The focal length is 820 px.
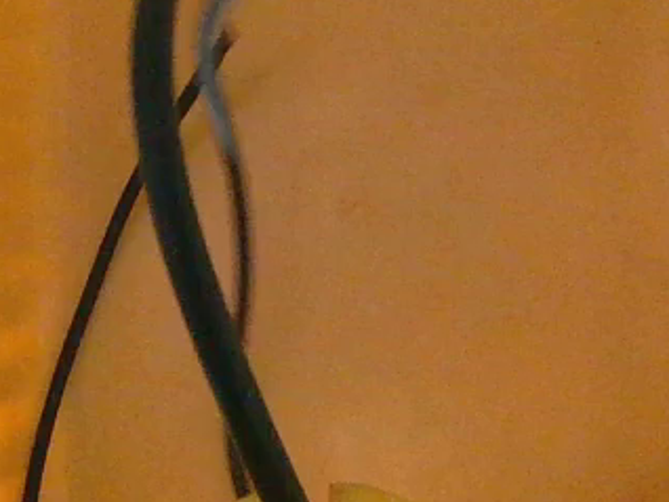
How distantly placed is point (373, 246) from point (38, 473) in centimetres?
8.4

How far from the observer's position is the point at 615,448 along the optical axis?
164mm

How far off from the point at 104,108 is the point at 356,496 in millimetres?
118

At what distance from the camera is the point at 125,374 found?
0.174 metres

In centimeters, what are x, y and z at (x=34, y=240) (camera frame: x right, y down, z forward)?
(-6.4, -0.2, 17.3)

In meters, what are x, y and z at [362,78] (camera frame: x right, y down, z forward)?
(0.006, -0.036, 0.172)

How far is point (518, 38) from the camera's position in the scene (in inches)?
6.62

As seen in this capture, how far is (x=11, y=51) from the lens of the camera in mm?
169

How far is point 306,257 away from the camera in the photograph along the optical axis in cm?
17.2

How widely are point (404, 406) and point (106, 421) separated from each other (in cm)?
6.3

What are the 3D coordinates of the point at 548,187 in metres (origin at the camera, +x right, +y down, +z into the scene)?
(0.043, -0.013, 0.167)

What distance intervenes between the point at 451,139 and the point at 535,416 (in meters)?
0.058

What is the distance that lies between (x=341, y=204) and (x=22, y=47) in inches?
3.00

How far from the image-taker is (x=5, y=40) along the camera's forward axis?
166mm

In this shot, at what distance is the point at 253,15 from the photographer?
0.174 meters

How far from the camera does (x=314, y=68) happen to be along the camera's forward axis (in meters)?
0.173

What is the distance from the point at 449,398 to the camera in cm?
16.8
